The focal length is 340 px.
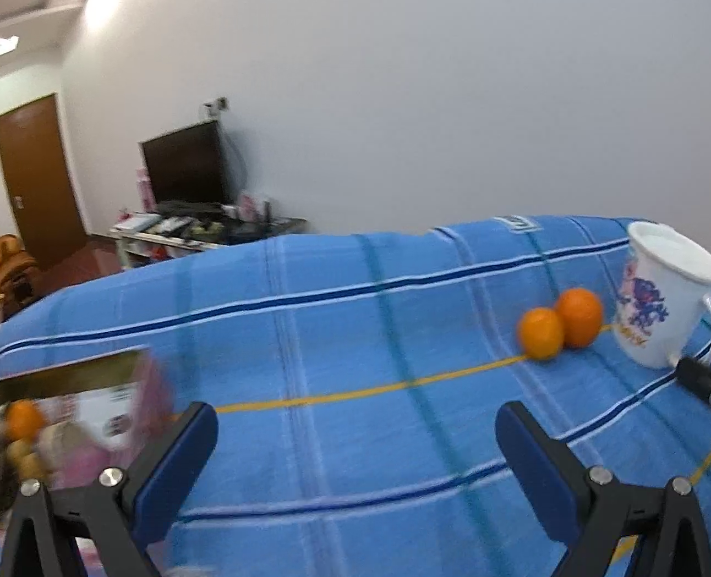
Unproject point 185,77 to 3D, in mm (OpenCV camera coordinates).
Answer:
(-958, -1218, 1464)

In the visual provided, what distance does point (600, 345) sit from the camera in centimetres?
22.9

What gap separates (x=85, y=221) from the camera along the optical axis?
3.162 meters

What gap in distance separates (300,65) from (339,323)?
1.356 metres

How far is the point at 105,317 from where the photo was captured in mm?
240

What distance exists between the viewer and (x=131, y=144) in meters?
2.000

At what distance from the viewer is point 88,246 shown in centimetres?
318.4

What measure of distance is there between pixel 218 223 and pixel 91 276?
6.677ft

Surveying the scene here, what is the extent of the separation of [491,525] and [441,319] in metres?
0.156

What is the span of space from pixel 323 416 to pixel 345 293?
0.096 metres

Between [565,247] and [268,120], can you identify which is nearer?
[565,247]

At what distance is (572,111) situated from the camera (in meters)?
0.801

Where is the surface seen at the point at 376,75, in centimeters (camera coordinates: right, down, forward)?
(7.6, -79.7, 107.2)

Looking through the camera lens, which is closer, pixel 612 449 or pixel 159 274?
pixel 612 449

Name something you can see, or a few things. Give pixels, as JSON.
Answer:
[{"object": "open pink cardboard box", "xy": [57, 427]}]

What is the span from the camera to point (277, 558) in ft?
0.390

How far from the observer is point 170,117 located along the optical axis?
166.9 centimetres

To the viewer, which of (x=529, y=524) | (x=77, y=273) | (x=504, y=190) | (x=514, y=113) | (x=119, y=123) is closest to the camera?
(x=529, y=524)
